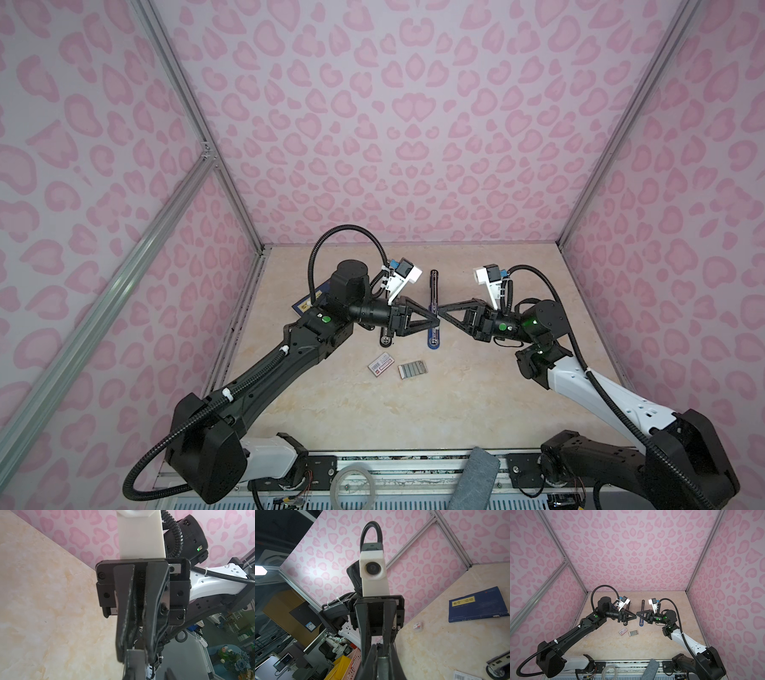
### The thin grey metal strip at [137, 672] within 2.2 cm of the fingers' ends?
yes

